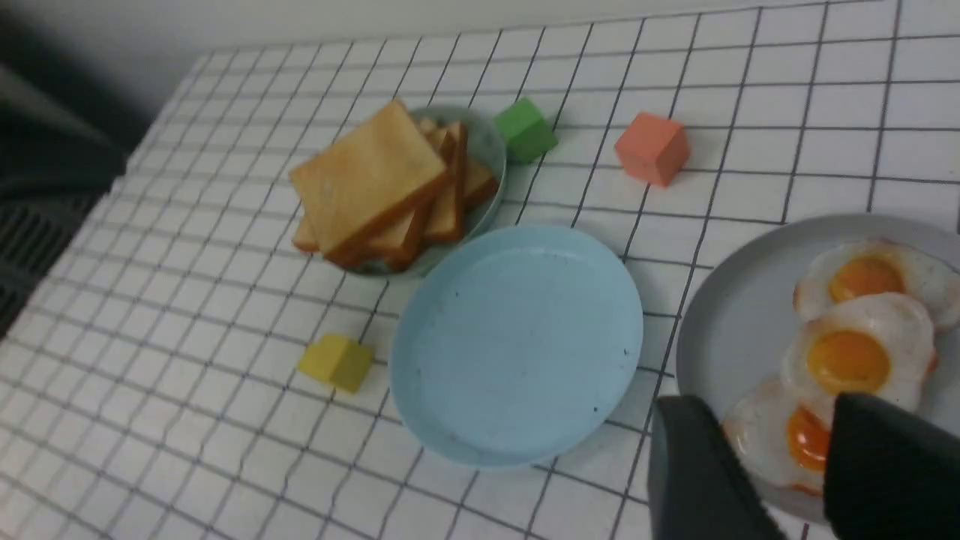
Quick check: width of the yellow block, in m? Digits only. 0.048
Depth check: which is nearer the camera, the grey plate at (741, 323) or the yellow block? grey plate
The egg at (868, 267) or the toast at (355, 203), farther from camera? toast
